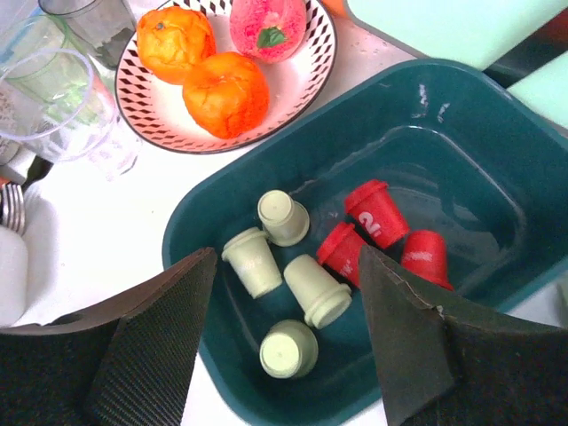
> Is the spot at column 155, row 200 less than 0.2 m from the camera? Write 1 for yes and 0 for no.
0
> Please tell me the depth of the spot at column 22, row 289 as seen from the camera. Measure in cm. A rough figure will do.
29 cm
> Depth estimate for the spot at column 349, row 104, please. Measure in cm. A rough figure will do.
24 cm
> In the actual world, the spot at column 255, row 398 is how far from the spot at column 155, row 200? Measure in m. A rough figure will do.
0.19 m
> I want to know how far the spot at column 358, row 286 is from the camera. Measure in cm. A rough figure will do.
23 cm
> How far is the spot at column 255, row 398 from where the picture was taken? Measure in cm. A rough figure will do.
19 cm
